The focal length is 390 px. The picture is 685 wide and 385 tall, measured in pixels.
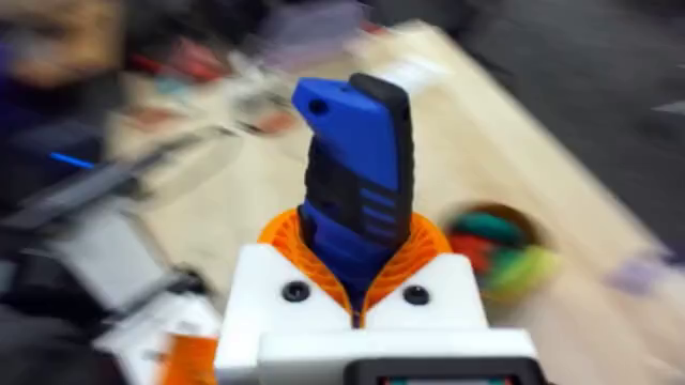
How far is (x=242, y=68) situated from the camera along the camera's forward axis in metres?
0.965

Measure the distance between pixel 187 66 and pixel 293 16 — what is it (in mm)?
354

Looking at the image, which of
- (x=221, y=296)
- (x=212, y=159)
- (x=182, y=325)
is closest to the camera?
(x=182, y=325)

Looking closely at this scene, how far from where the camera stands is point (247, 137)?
2.562 ft

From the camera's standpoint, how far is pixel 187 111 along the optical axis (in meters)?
0.843

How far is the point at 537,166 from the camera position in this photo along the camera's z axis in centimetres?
67.8

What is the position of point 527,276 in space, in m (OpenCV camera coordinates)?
(0.209, 0.105, 0.455)

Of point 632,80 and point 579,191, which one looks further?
point 632,80

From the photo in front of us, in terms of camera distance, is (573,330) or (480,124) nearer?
(573,330)

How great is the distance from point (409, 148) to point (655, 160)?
6.774 ft

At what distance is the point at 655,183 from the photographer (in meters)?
1.663

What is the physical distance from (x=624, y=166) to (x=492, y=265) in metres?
1.618

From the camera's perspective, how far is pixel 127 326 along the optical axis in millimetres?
378

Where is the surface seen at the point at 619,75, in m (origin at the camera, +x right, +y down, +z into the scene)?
(1.449, -0.596, 2.083)

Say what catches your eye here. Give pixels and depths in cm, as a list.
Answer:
- screwdriver [353, 193]: 16.2 cm

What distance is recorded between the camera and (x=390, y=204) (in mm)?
163

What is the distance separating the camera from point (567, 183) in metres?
0.651

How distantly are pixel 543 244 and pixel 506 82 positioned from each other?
1.882 metres
